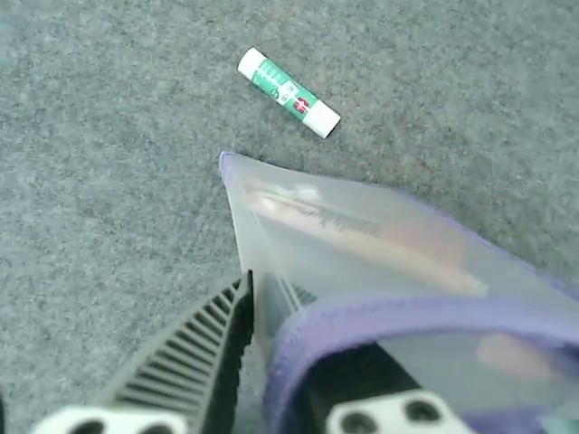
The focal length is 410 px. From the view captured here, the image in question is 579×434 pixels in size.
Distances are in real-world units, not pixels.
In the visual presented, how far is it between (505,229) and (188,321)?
0.290 metres

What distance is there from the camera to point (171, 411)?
0.254 feet

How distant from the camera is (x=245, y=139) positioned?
0.973 feet

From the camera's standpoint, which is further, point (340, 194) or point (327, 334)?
point (340, 194)

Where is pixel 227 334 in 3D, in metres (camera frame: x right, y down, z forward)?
(-0.015, 0.030, 0.103)

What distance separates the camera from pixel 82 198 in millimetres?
275

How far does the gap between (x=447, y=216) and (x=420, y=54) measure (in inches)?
5.22

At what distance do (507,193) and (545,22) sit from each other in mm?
163

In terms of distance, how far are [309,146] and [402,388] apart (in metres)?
0.238

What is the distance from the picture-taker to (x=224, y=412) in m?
0.089

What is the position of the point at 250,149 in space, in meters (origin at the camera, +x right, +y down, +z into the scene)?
(-0.028, -0.049, 0.296)

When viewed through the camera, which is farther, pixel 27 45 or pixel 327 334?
pixel 27 45

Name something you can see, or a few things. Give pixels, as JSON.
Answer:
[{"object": "pouch", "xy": [380, 244]}]

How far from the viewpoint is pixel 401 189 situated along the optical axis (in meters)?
0.310

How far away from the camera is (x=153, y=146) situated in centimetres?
28.7

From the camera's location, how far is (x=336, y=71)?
31.7 cm

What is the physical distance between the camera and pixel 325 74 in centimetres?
31.5

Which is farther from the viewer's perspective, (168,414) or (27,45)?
(27,45)
